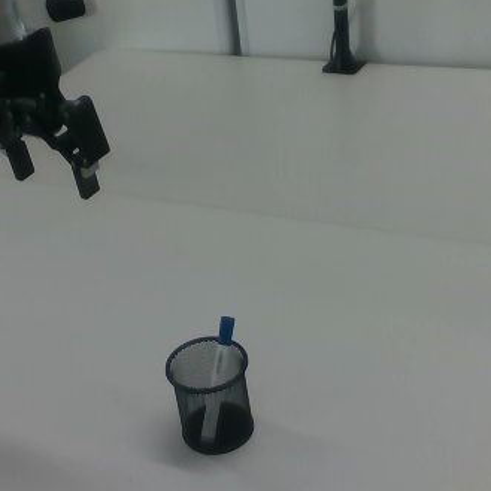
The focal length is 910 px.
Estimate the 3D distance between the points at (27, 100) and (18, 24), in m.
0.085
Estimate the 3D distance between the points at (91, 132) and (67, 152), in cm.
3.4
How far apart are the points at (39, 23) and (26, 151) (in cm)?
17.8
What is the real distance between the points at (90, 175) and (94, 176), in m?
0.007
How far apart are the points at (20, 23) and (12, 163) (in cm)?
18.2
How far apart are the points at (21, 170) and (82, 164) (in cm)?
10.3
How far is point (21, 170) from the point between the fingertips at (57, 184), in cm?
4.5
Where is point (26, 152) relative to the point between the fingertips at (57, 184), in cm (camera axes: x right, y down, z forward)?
-3.4, -3.3, 1.5
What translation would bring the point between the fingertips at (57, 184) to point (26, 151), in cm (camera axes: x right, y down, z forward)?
-3.4, -3.4, 1.4
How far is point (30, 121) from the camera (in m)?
0.835
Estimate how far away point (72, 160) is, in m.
0.845
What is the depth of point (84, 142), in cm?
82.0
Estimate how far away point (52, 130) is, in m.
0.844
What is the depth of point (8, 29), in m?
0.766
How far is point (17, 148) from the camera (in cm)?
91.0
